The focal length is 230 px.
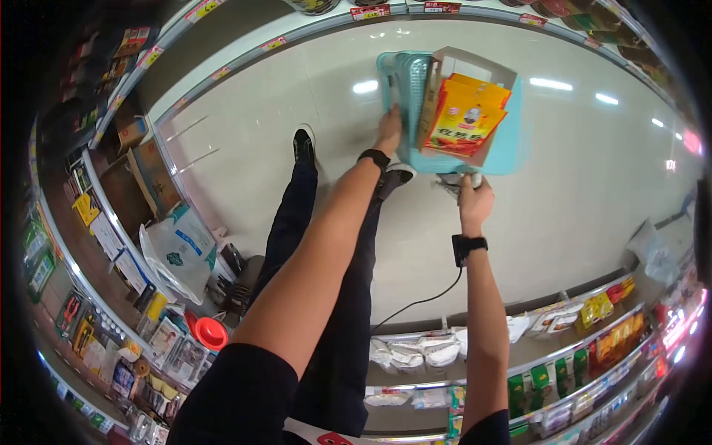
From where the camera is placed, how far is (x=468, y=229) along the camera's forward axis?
385 mm

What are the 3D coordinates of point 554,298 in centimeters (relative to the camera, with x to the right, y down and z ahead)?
(164.2, 57.6, 140.1)

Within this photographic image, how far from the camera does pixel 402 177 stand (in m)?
0.915

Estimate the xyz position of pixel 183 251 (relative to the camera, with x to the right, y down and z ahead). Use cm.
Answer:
(-79.0, 8.5, 75.4)

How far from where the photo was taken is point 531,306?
1.390m

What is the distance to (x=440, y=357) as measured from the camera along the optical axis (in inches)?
57.31

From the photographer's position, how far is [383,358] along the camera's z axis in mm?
1539

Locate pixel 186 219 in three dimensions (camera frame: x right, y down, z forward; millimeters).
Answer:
(-856, -61, 840)

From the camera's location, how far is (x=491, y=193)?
0.405 m

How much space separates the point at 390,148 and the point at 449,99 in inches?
5.68

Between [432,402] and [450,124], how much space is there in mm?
1665

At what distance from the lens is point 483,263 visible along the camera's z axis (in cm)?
35.2

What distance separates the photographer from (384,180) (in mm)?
401

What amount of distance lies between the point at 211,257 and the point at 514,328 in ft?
6.665

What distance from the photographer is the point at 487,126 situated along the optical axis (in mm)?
347
